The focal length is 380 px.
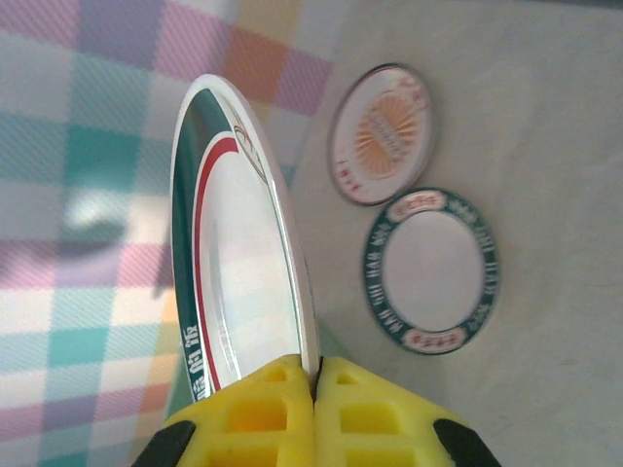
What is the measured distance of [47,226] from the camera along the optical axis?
53.4 cm

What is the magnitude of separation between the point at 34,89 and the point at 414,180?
461mm

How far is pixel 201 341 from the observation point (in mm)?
227

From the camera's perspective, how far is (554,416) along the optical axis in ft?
1.025

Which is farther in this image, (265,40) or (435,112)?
(265,40)

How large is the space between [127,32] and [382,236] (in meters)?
0.400

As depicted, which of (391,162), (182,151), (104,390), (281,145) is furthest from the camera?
(104,390)

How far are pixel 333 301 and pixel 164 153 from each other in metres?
0.329

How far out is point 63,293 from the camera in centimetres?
59.7

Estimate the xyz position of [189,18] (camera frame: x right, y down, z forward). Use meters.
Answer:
(-0.150, -0.275, 0.483)

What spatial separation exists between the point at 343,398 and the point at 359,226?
18.13 inches

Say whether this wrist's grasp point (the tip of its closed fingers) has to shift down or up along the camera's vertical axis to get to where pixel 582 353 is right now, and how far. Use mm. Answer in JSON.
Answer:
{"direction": "down", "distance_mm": 59}

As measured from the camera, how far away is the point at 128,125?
0.515 meters

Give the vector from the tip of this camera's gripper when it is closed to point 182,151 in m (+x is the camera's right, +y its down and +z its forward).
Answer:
(-0.064, -0.077, 0.100)

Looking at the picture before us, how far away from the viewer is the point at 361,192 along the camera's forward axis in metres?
0.515

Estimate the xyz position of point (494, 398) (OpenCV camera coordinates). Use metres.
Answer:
(0.176, 0.154, 0.356)

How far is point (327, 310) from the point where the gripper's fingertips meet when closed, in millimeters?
485

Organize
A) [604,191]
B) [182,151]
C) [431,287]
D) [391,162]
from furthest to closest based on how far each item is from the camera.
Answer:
[391,162] > [431,287] > [604,191] > [182,151]

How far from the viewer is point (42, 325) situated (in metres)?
0.610

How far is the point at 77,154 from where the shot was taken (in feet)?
1.653

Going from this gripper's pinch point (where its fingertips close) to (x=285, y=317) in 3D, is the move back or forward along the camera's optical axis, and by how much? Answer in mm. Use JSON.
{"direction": "forward", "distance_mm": 44}

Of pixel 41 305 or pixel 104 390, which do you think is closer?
pixel 41 305

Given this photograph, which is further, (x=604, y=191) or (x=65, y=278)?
(x=65, y=278)

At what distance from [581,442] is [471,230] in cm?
19.5

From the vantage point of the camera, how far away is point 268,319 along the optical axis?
152 millimetres

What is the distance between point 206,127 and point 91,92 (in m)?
0.409

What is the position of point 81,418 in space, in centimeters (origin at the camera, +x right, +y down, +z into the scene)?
(-44.9, 36.6, 75.4)
